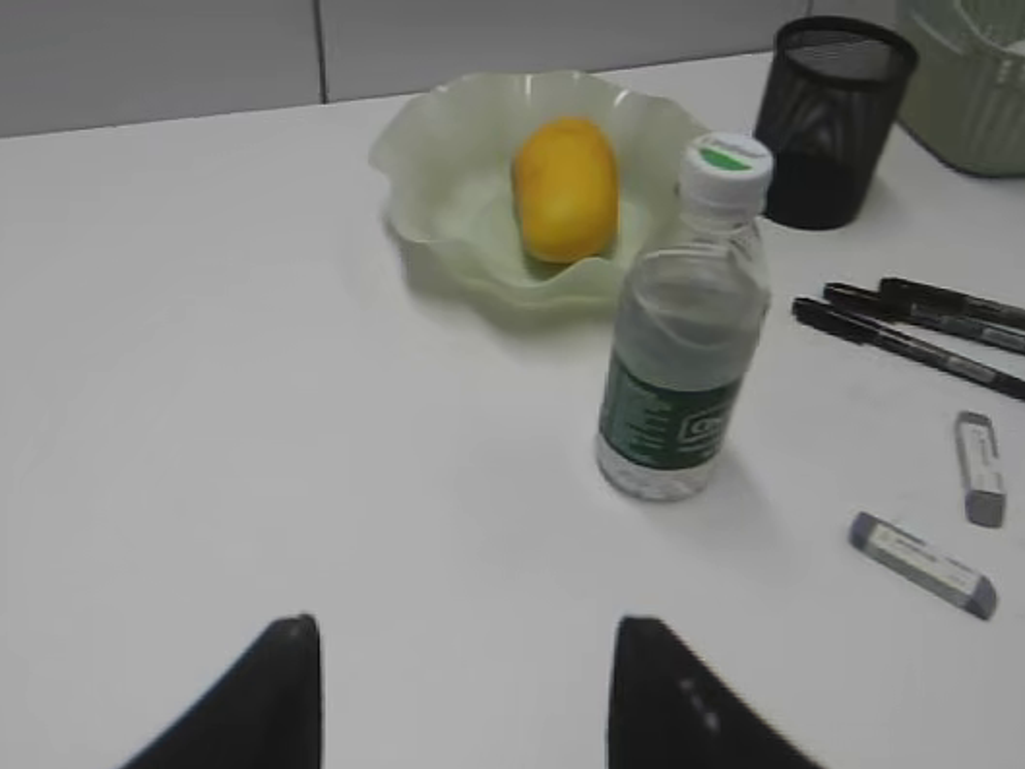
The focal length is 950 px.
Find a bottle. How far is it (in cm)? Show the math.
Location: (694, 301)
Edge pixels: (620, 297), (758, 335)
Size in pixels = sqrt((758 - 620)**2 + (335 - 297)**2) = 143 px
Physical size ~ 5.6 cm
Depth = focal length * physical size / size in pixels = 950 * 5.6 / 143 = 37.2 cm
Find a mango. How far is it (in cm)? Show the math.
Location: (564, 173)
Edge pixels: (514, 190), (617, 190)
Size in pixels = 617 - 514 = 103 px
Physical size ~ 6.0 cm
Depth = focal length * physical size / size in pixels = 950 * 6.0 / 103 = 55.3 cm
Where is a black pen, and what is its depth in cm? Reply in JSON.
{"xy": [853, 328], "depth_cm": 52.5}
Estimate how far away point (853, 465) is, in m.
0.47
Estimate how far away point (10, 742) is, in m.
0.36
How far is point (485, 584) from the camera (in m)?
0.41
